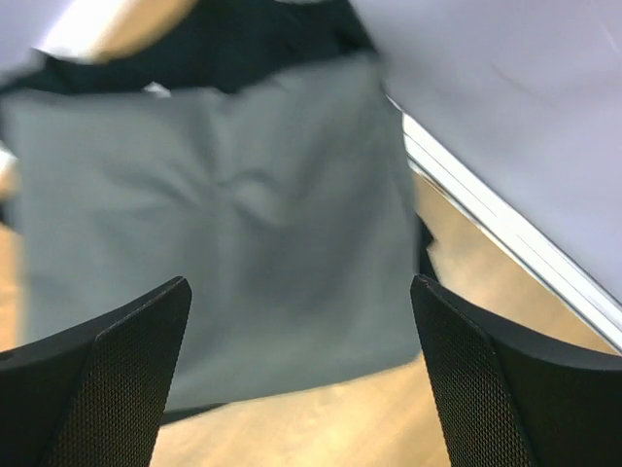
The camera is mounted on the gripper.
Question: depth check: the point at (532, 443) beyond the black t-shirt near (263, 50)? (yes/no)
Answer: No.

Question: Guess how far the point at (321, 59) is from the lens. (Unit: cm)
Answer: 23.4 centimeters.

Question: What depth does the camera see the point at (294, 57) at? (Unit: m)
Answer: 0.236 meters.

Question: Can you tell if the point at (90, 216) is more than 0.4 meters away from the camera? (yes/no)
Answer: No.

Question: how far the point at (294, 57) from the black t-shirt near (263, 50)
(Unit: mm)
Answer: 21 millimeters.

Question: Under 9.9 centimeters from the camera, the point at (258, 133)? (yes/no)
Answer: No.

